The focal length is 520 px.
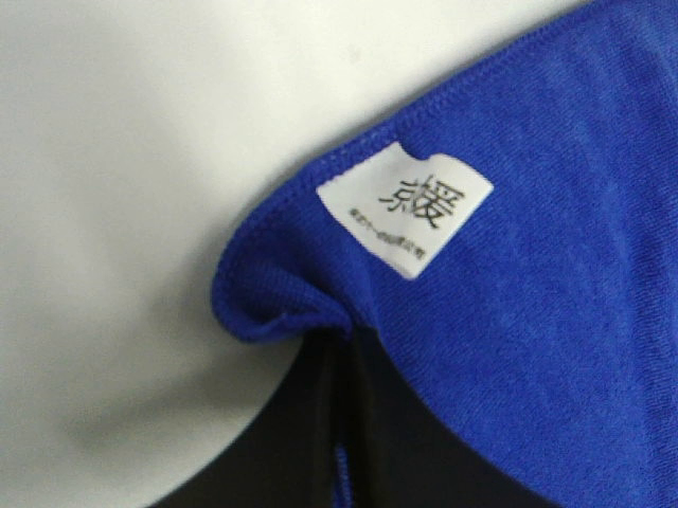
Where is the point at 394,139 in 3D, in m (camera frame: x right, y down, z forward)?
(0.013, -0.021, 0.117)

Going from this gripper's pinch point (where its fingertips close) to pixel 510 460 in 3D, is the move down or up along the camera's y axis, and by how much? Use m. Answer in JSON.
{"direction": "down", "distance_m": 0.030}

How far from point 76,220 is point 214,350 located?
0.122 ft

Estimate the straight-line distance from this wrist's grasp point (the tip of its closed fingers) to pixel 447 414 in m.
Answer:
0.034

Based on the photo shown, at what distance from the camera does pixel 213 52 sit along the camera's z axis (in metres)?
0.107

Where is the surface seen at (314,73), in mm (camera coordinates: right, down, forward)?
(-5, -35, 117)

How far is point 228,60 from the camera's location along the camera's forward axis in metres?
0.108

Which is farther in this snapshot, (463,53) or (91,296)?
(463,53)

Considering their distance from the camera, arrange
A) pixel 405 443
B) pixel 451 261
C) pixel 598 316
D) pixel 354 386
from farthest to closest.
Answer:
pixel 598 316
pixel 451 261
pixel 354 386
pixel 405 443

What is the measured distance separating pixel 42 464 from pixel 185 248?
4.7 centimetres

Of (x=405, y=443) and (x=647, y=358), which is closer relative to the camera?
(x=405, y=443)

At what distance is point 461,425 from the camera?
13.5 centimetres

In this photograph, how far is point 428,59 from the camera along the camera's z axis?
13.0cm

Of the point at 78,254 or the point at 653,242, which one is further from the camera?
the point at 653,242

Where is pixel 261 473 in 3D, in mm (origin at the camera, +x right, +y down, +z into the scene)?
(-9, 30, 66)

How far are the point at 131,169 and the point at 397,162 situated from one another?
5.4 centimetres

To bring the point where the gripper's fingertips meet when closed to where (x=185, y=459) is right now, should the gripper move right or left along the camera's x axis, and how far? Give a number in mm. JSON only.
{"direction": "left", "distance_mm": 31}

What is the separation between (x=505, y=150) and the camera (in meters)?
0.132

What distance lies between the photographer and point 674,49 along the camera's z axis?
149 mm

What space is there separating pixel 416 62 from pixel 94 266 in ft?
0.281

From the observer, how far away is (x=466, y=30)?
134 mm

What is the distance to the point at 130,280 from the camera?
0.335 feet

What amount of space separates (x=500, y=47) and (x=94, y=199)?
10.7 centimetres

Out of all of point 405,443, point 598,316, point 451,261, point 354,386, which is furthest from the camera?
point 598,316

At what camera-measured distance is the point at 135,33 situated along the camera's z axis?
10.1 centimetres

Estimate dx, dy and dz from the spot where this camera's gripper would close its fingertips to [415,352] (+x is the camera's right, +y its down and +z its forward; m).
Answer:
(0.019, -0.002, 0.006)

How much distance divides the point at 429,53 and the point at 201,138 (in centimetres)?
6.1
